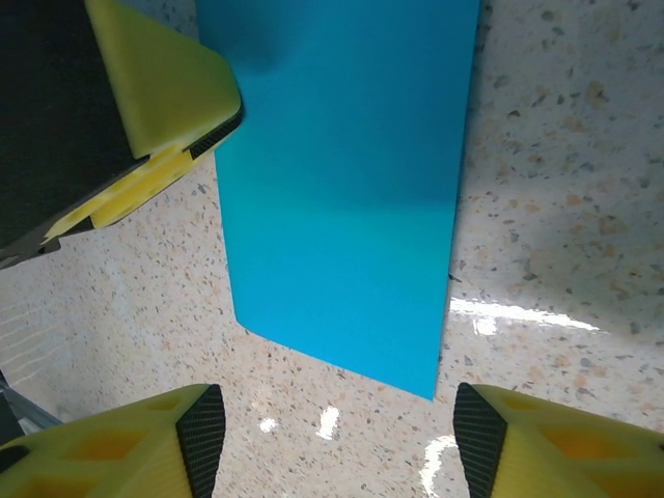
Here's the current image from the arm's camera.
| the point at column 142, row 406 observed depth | 7.7 cm |
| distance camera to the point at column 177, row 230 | 19.2 cm |
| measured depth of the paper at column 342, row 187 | 13.1 cm |
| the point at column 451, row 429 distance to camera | 14.3 cm |
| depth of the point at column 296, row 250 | 15.2 cm |
